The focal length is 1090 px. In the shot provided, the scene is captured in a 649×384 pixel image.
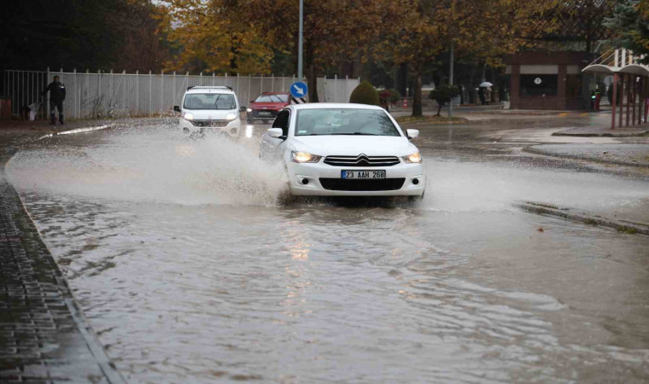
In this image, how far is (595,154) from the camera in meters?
26.2

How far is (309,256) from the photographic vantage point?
9.97 meters

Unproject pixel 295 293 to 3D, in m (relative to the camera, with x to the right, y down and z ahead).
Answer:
(-0.22, 0.76, 8.15)

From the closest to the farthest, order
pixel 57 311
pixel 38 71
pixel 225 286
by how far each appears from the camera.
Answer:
pixel 57 311 → pixel 225 286 → pixel 38 71

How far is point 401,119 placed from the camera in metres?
54.5

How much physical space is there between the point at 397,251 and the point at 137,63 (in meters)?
66.7

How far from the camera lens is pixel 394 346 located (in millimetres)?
6523

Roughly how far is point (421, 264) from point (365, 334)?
9.49ft

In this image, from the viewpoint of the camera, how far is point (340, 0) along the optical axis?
51.3 meters

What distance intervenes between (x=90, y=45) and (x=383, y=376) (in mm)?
44112

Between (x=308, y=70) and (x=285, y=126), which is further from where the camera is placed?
(x=308, y=70)

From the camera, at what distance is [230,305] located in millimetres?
7715

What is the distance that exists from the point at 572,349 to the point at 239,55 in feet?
210

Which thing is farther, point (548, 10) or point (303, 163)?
point (548, 10)

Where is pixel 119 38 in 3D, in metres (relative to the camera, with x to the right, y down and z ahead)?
(-10.32, -7.70, 54.91)

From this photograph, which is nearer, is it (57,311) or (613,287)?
(57,311)

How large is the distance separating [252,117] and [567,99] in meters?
33.0

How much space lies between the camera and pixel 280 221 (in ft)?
41.2

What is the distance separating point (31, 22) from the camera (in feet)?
135

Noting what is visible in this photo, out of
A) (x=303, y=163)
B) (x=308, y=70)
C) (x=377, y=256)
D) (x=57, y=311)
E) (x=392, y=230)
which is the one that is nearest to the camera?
(x=57, y=311)

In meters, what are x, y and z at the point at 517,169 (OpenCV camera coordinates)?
(3.82, -0.45, 21.59)

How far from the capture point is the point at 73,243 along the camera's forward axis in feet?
35.1

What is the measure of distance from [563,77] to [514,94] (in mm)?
3453
